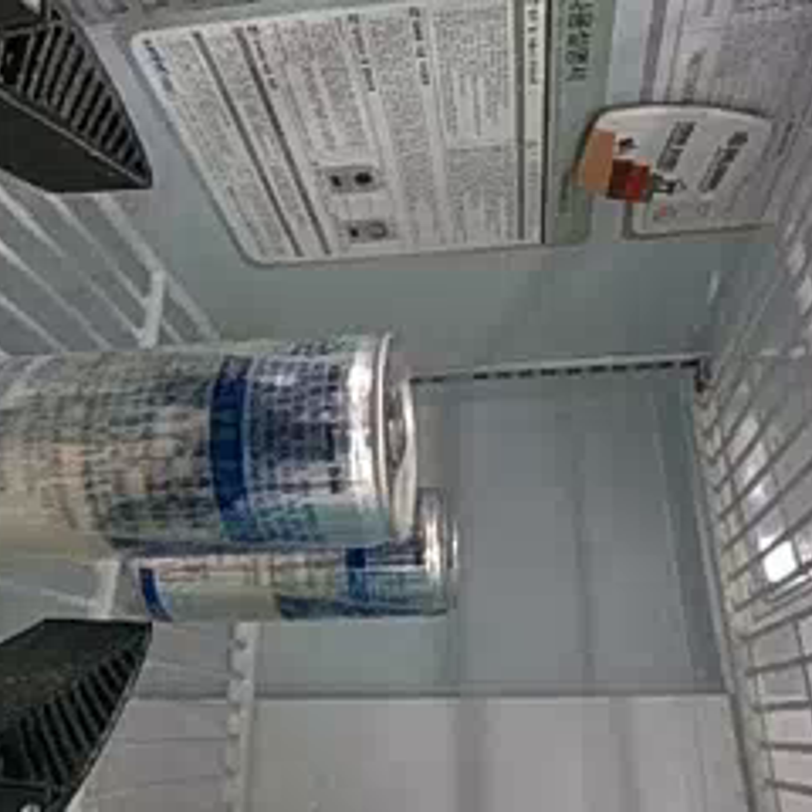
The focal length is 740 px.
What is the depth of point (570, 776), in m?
0.385
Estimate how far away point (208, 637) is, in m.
0.410
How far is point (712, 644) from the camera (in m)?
0.418
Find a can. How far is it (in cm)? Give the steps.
Pixel: (93, 455)
Endpoints: (122, 352), (130, 551)
Size in the image = √((130 − 122)² + (551 − 352)²) = 199 px
Actual size ≈ 4.7 cm
Depth = focal length × actual size ÷ size in the image = 740 × 4.7 ÷ 199 = 17.5 cm
